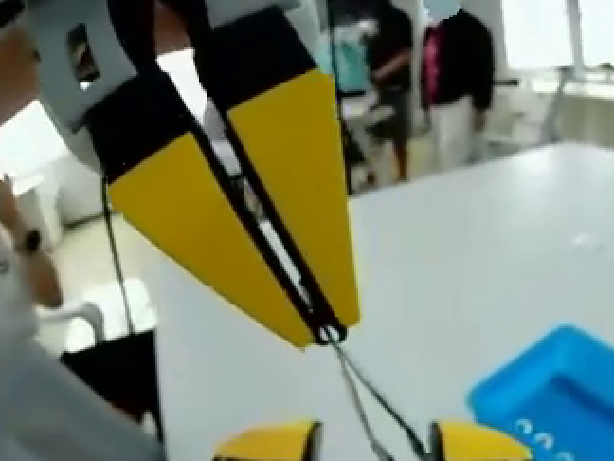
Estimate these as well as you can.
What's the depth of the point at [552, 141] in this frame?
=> around 156 cm
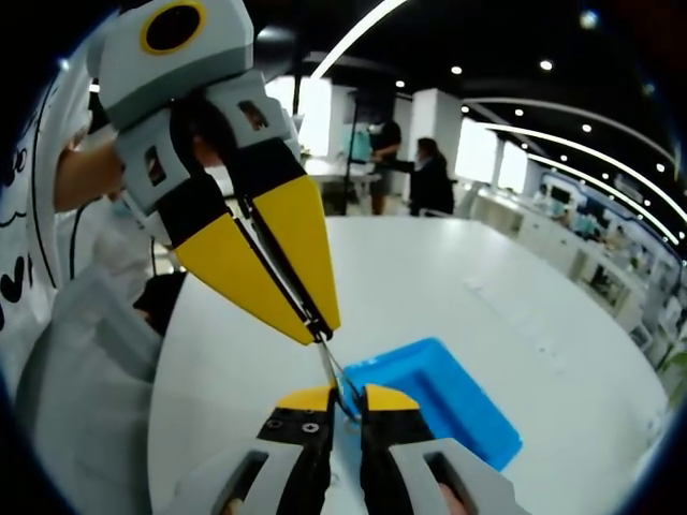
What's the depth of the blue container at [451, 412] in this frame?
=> around 20 cm
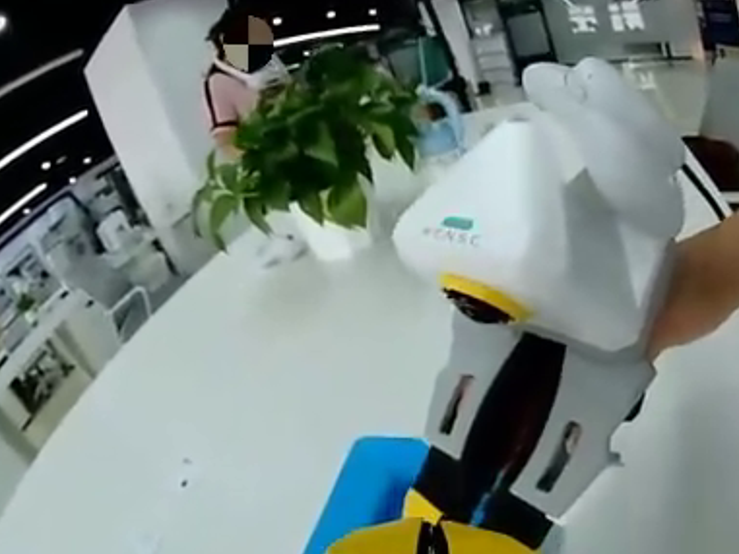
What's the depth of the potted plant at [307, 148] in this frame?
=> around 53 cm
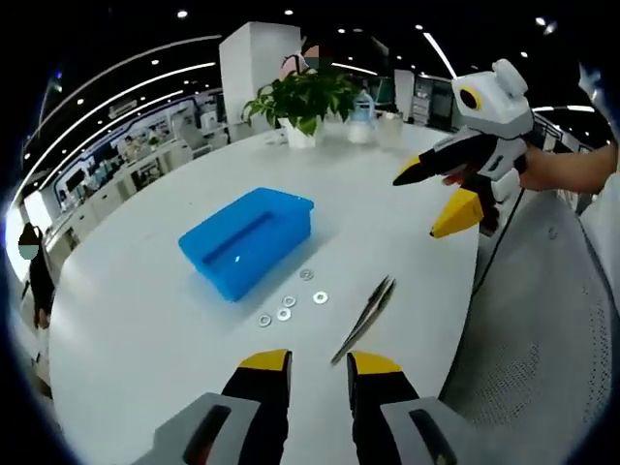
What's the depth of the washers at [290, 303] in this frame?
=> around 22 cm
